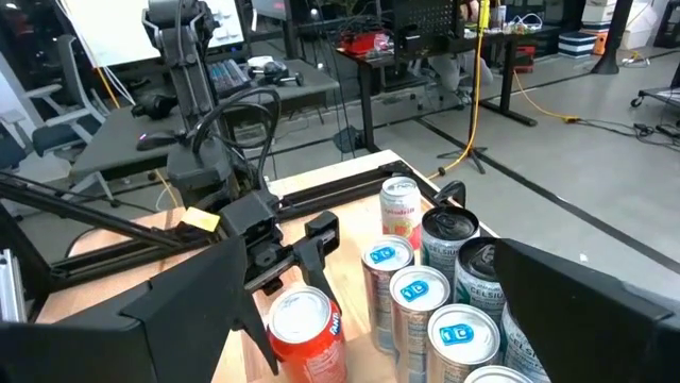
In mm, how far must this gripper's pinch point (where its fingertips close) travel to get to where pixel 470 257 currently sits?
210

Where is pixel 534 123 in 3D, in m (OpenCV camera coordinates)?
(1.635, -0.585, 2.965)

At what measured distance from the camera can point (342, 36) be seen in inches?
106.46

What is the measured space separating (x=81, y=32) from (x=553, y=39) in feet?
17.488

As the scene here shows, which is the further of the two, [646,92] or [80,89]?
[646,92]

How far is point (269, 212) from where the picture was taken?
13.01 inches

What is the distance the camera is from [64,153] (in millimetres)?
2387

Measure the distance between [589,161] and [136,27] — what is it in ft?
11.141

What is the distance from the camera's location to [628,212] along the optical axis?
1874 mm

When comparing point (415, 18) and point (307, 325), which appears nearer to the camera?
point (307, 325)

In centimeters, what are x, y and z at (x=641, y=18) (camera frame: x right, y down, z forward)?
(366.4, -214.7, 423.7)

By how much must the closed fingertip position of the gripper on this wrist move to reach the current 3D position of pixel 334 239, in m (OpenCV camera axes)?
(-0.024, 0.036, 0.277)

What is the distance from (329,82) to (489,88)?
286.8cm

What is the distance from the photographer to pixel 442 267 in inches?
12.57

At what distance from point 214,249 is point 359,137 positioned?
2.985 metres

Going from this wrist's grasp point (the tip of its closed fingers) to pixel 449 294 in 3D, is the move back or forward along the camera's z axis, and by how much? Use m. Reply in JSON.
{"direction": "forward", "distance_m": 0.180}

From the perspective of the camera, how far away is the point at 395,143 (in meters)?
2.983

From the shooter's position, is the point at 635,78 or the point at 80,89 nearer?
the point at 80,89

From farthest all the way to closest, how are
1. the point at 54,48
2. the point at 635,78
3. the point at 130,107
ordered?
the point at 635,78 → the point at 54,48 → the point at 130,107

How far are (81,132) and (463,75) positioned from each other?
323.0cm

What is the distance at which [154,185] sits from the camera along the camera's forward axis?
105.92 inches

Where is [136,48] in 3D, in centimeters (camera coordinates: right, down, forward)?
(-159.4, -108.4, 258.2)

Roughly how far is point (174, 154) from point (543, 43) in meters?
5.566

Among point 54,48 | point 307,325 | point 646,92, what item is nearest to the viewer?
point 307,325

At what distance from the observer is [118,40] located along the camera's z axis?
8.244 ft

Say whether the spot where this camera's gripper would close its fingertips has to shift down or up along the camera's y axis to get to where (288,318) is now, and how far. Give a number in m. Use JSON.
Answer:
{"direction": "down", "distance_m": 0.088}

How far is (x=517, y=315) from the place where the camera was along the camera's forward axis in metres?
0.094
